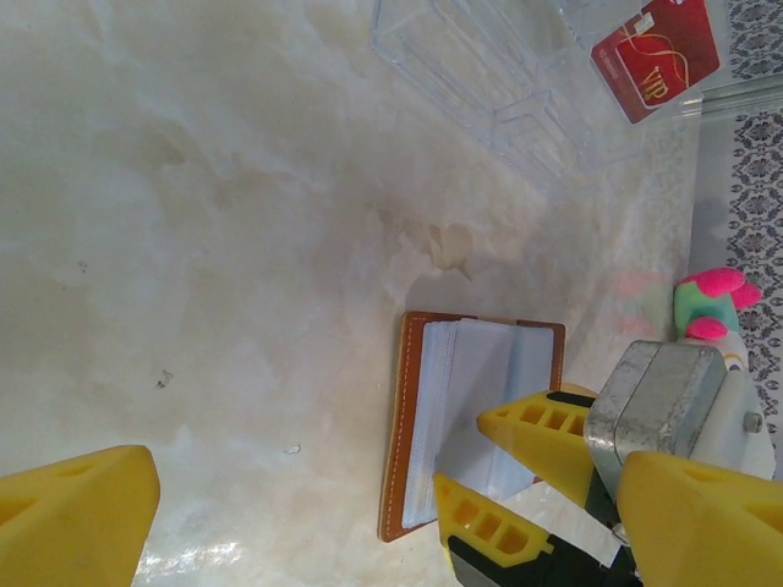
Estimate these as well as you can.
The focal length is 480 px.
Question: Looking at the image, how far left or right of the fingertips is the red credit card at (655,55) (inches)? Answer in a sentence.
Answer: The arm's lateral step to align the jaws with the red credit card at (655,55) is 5.9 in right.

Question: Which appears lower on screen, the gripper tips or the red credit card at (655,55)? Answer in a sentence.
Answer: The gripper tips are lower in the shot.

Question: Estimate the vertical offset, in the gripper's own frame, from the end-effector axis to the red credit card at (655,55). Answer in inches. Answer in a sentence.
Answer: The gripper's vertical error to the red credit card at (655,55), expressed in its own frame, is 3.0 in up.

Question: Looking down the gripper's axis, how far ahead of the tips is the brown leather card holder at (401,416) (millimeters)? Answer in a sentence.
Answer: The forward distance from the fingertips along the gripper's pointing direction to the brown leather card holder at (401,416) is 99 mm.

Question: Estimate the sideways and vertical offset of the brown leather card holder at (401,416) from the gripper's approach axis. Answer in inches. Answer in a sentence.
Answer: To center the brown leather card holder at (401,416) on the tool axis, the gripper moves 0.3 in right and 2.7 in down.

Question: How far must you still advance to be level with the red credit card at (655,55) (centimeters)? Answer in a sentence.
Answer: The axial distance from the jaws to the red credit card at (655,55) is 22.9 cm.

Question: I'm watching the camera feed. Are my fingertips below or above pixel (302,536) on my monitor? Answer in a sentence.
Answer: The fingertips appear above pixel (302,536) in the photo.

